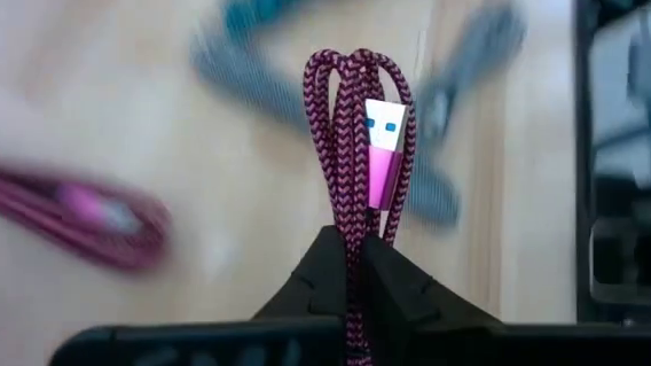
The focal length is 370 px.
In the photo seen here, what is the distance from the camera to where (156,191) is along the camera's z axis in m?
0.156

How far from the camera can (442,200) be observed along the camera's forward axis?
0.206m

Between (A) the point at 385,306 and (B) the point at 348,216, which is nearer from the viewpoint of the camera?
(A) the point at 385,306

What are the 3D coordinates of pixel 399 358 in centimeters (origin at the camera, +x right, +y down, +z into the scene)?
(1.3, 3.1, 6.5)

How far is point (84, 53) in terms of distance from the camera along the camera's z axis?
157 mm

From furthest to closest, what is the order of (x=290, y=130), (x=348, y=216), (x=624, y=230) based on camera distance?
(x=624, y=230) > (x=290, y=130) > (x=348, y=216)

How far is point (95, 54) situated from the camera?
0.158m

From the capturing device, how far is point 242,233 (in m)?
0.166

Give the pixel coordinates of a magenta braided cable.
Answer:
(352, 145)

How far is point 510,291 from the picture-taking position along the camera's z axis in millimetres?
214

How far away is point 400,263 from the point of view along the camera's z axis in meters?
0.083

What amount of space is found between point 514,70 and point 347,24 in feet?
0.410

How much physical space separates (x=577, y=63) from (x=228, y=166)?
27.2cm

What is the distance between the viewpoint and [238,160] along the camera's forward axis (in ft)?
0.564

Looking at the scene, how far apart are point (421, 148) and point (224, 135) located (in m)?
0.108

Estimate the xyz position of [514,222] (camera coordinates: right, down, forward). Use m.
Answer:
(0.115, 0.024, 0.226)

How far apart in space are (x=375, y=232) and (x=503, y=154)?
16.7cm

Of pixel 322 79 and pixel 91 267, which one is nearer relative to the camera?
pixel 322 79
